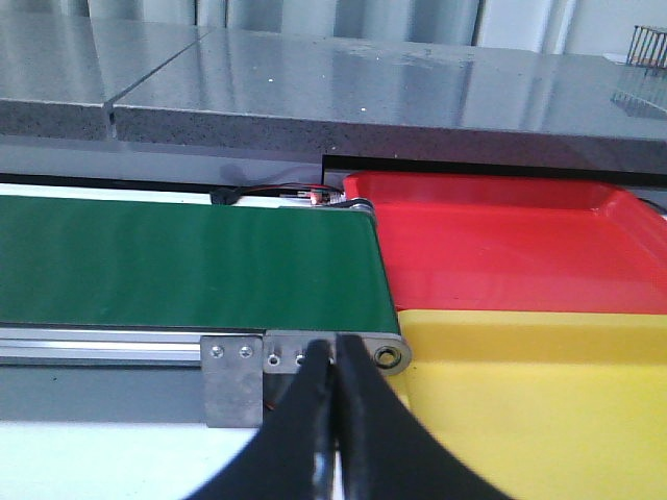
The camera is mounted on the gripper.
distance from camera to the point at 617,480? approx. 29.2 cm
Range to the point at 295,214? approx. 40.6 cm
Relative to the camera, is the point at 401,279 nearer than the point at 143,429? no
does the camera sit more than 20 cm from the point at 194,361 yes
